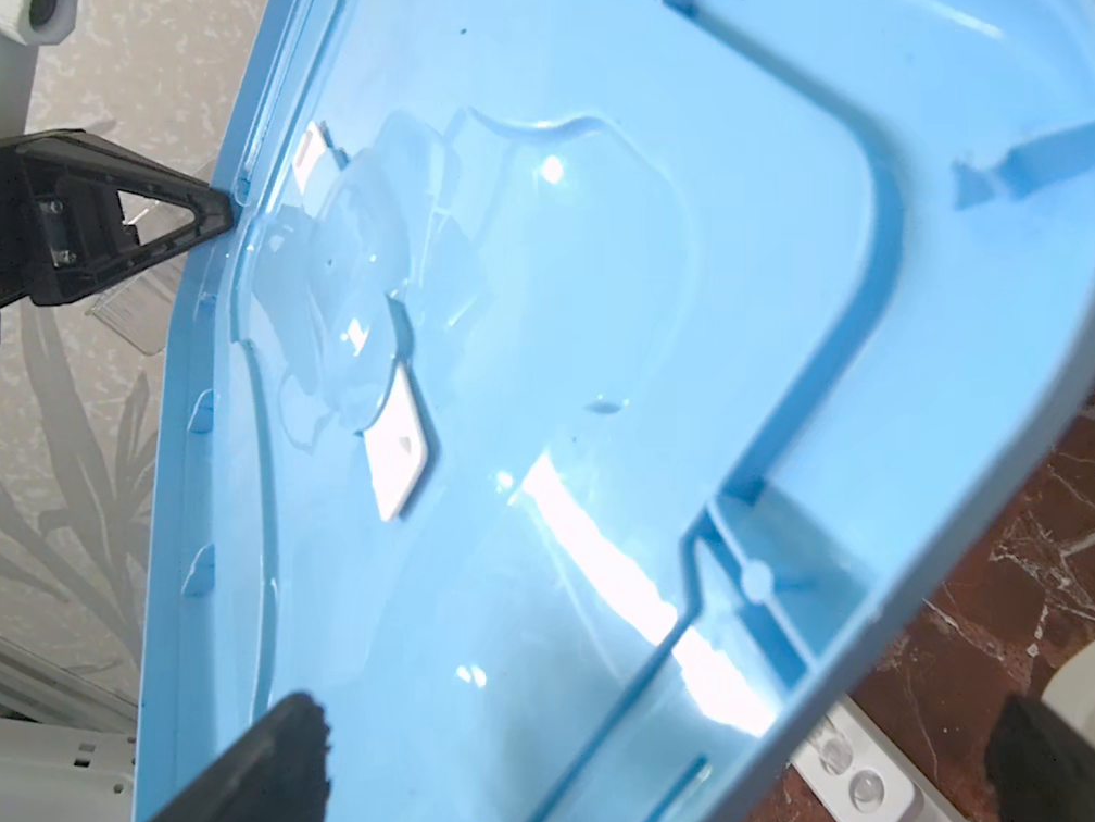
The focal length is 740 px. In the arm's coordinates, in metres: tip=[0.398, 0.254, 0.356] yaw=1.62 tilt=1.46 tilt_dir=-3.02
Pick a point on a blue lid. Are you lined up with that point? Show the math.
Blue lid: pixel (680, 169)
Where the gripper would land if lowered straight down: (641, 727)
Gap right in the picture ~ 0.031 m
Gap up in the picture ~ 0.052 m
Picture right, in the arm's axes = (cos(yaw), sin(yaw)) = (cos(1.62), sin(1.62)) = (-0.049, 0.999)
Picture up, in the arm's axes = (-sin(yaw), cos(yaw)) = (-0.999, -0.049)
Move = gap right * picture right + gap up * picture up = 0.031 * (-0.049, 0.999) + 0.052 * (-0.999, -0.049) = (-0.053, 0.028) m
Goal = tip + move = (0.398, 0.254) + (-0.053, 0.028) = (0.345, 0.282) m
Length of the move = sqrt((-0.053)**2 + 0.028**2) = 0.060 m
Lined up (within 0.02 m)? 0.060 >= 0.02, so no
